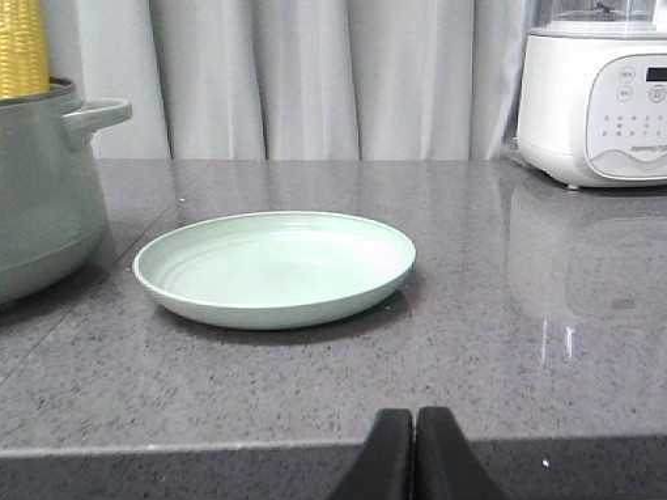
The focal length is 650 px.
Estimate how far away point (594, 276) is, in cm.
51.4
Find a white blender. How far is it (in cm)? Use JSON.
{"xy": [617, 111], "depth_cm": 69.1}
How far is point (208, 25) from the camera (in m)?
0.83
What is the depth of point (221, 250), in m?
0.52
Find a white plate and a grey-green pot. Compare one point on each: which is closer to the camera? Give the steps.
White plate: at (272, 268), depth ≈ 49.4 cm
Grey-green pot: at (51, 203), depth ≈ 42.7 cm
Compare the depths: 42.7 < 49.4
Closer: grey-green pot
